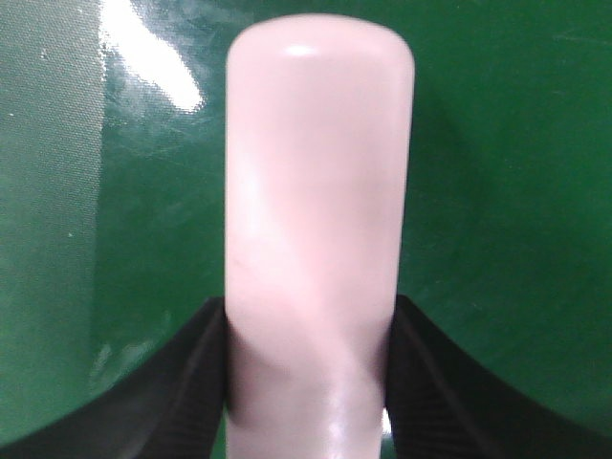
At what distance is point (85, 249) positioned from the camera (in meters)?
0.224

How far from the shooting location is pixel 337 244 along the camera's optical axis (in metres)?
0.102

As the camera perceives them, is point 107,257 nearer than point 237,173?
No

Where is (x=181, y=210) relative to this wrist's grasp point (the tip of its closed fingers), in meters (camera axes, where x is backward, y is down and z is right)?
(-0.099, -0.032, -0.058)

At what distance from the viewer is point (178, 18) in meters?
0.198

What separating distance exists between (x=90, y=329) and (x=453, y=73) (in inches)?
8.19

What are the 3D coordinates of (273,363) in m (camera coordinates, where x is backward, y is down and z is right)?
(-0.085, 0.027, -0.006)

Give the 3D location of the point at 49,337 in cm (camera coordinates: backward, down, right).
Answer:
(-23.6, 6.0, -12.7)

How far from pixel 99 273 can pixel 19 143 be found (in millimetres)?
68

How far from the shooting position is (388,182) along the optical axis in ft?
0.343

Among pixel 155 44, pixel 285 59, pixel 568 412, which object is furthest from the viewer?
pixel 568 412

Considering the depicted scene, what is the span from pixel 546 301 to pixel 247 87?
7.70 inches

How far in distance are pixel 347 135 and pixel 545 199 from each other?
0.157 m

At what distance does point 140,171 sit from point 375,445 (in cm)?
15.5

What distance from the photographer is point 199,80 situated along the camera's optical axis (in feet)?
0.672

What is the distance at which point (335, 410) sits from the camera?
0.108 meters

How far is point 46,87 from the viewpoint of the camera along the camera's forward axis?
206 mm

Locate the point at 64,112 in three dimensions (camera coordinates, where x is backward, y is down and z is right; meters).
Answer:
(-0.208, -0.045, -0.105)

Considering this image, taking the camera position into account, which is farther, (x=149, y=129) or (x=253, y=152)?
(x=149, y=129)

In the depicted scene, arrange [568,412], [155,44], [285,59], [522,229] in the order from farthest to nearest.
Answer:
[568,412] → [522,229] → [155,44] → [285,59]

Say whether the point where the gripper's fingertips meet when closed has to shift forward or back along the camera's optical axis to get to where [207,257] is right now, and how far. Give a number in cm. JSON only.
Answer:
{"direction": "forward", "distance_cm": 10.5}

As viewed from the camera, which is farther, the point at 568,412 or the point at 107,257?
the point at 568,412

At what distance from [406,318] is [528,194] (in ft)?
0.463

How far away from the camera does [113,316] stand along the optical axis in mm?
233

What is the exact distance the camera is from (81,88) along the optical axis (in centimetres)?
20.6

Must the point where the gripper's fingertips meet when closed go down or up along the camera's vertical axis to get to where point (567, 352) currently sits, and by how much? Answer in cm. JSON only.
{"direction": "down", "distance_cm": 3.8}

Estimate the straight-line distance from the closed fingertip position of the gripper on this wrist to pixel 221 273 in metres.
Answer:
0.115
